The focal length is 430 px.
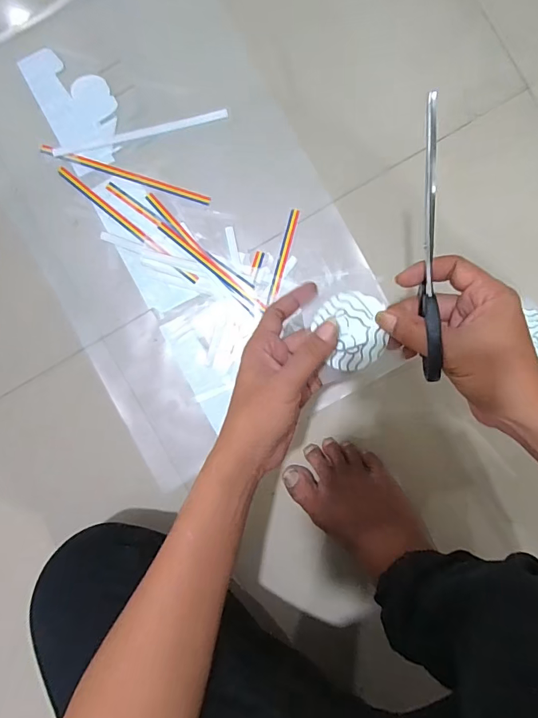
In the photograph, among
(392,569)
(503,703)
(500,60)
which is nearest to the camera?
(503,703)

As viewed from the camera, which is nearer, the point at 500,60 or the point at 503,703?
the point at 503,703

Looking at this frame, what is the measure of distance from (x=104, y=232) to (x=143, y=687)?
0.469 m

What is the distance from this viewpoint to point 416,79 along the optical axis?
1.699ft

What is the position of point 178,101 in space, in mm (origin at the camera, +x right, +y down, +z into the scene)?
(-111, -318, 529)

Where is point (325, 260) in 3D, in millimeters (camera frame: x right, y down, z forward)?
(69, -119, 522)

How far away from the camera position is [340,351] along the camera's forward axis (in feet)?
1.238

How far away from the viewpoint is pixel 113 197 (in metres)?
0.534

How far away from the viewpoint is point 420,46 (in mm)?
513

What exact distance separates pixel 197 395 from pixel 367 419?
210 mm

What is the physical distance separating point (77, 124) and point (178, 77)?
0.452ft

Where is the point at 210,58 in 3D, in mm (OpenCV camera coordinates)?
(-71, -365, 522)

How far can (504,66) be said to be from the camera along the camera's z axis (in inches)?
20.00

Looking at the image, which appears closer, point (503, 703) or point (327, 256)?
point (503, 703)

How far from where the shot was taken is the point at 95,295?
0.537 meters

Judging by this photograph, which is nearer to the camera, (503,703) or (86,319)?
(503,703)

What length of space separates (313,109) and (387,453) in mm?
427

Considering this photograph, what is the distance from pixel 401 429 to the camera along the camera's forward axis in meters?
0.525

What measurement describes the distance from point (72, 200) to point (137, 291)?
0.137 meters

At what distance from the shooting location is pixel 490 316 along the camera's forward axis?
32.6 cm

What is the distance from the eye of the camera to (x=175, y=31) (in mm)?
519

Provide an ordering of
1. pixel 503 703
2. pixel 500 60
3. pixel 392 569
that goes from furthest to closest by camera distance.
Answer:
pixel 500 60
pixel 392 569
pixel 503 703

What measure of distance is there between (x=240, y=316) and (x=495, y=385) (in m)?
0.302
